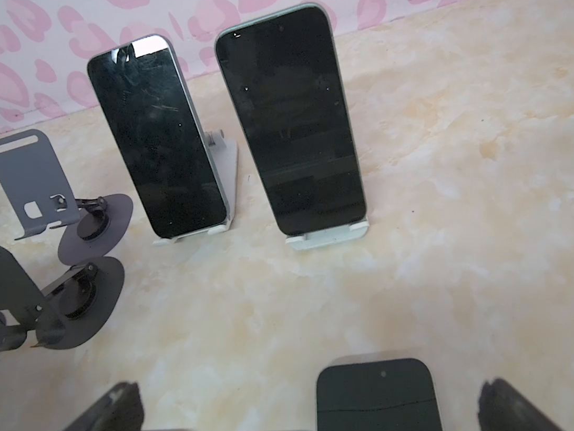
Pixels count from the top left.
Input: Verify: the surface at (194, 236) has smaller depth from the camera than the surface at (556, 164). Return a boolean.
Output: False
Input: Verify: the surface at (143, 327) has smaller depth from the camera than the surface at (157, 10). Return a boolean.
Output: True
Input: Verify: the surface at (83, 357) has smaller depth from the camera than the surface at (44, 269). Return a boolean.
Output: True
